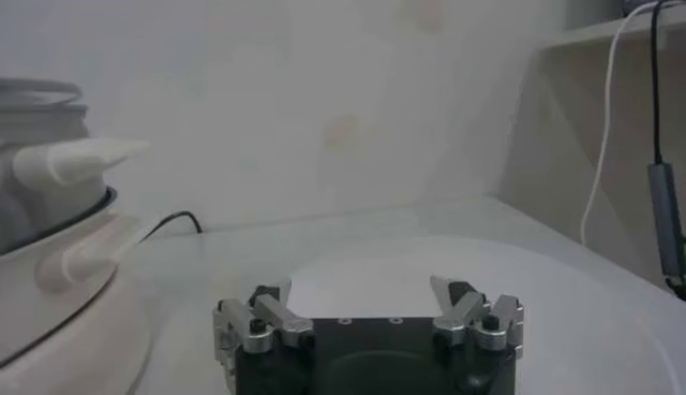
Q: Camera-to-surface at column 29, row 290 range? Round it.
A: 20 centimetres
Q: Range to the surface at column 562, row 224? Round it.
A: 69 centimetres
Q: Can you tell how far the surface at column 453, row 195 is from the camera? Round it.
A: 64 centimetres
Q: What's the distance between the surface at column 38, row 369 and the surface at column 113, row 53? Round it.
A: 46 centimetres
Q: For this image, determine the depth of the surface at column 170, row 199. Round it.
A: 57 centimetres
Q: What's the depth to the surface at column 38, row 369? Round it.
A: 21 centimetres
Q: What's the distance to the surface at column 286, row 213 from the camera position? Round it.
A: 61 centimetres
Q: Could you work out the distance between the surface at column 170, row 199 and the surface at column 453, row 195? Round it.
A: 48 centimetres
